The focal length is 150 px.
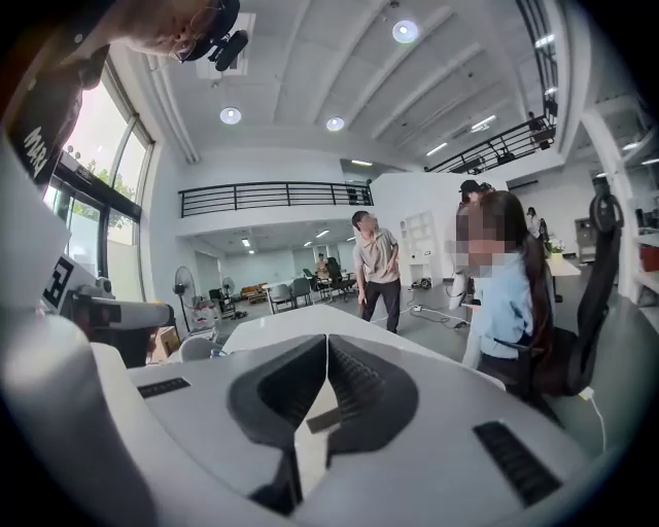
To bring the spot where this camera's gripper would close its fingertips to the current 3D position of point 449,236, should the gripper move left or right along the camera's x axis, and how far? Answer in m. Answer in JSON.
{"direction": "right", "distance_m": 2.654}

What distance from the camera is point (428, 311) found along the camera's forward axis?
82.97 inches

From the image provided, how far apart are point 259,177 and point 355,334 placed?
4717mm

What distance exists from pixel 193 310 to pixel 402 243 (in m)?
5.54

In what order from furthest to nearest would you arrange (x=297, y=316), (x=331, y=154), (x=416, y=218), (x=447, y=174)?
(x=331, y=154) > (x=416, y=218) > (x=447, y=174) > (x=297, y=316)

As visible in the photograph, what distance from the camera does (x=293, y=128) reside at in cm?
414.6

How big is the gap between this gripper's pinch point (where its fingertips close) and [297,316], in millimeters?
904

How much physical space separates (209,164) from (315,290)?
15.242ft

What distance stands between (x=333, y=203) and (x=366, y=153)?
2.51 metres

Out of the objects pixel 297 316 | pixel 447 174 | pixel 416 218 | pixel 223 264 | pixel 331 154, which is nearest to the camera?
pixel 297 316

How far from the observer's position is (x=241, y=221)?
349.6 cm

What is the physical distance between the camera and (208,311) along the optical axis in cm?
289.0

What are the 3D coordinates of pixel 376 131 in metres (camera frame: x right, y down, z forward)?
(1.759, -4.861, 4.768)

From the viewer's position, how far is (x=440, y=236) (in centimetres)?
310.9

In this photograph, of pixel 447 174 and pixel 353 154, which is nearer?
pixel 447 174

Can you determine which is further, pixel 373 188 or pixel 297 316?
pixel 373 188

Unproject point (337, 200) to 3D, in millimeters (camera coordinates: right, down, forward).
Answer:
(232, -1904, 4821)

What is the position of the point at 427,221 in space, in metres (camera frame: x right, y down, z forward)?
(2.347, -0.894, 3.308)

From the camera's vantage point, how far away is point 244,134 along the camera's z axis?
141.59 inches

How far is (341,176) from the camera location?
4.95 meters

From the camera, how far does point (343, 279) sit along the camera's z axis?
3.99m

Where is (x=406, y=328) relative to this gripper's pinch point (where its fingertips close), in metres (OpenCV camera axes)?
(1.020, 0.879, 1.731)

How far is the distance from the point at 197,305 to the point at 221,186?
3123 mm

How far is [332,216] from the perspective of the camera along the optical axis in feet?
14.61

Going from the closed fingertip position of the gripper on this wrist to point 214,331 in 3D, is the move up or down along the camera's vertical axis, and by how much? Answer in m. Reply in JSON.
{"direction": "down", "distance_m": 1.098}

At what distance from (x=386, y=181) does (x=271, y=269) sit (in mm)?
6145
